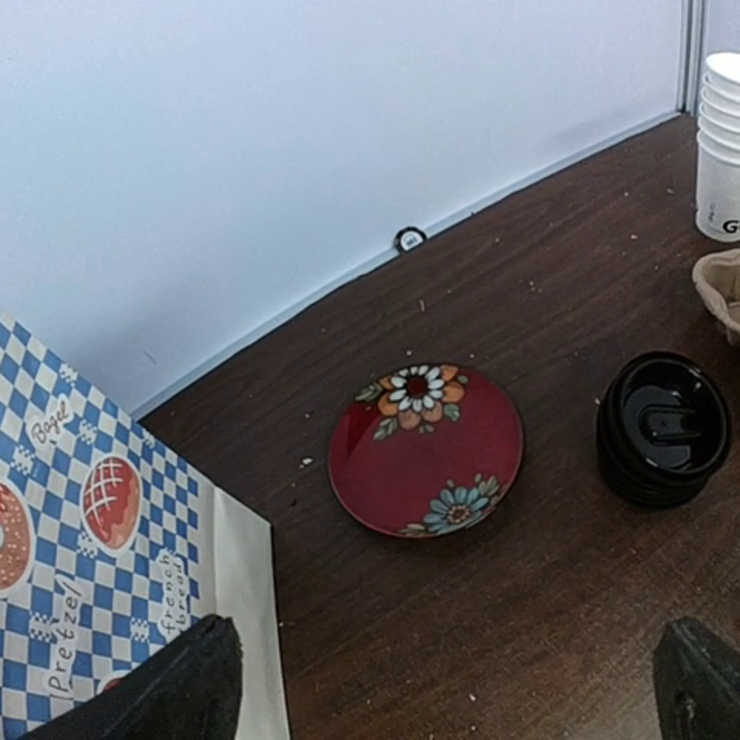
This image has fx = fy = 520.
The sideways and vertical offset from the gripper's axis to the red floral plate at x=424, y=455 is 0.8 inches left and 5.2 inches down.
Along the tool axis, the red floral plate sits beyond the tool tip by 11.4 inches.
